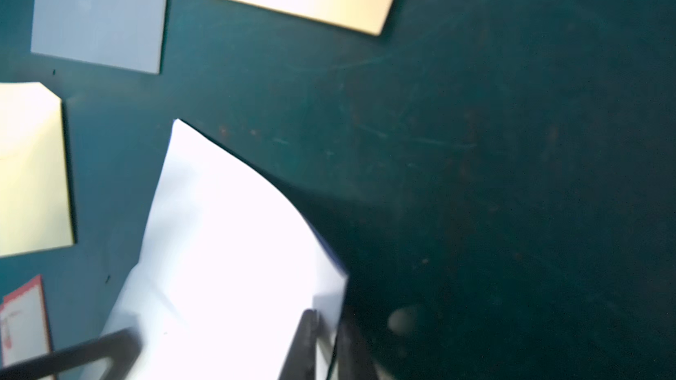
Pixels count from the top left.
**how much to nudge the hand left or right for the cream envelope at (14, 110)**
left by 29.5 cm

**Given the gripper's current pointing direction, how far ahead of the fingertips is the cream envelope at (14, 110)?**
19.2 cm

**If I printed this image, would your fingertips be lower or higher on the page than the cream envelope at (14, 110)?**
lower

